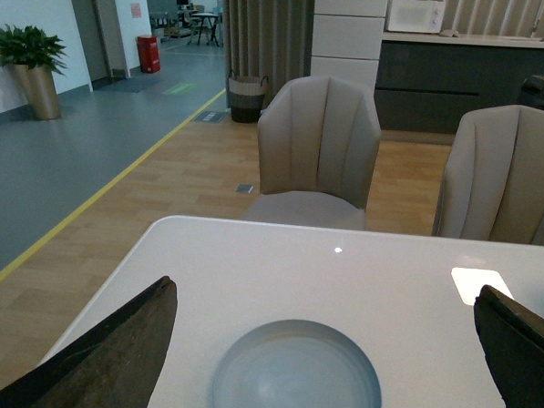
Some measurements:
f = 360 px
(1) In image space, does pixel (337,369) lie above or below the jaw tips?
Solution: below
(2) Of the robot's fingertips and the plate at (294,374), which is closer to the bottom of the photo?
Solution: the plate at (294,374)
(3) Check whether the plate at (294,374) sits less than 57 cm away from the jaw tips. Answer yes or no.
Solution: yes
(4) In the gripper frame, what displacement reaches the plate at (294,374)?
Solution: left 0.4 cm / down 34.7 cm / forward 22.9 cm
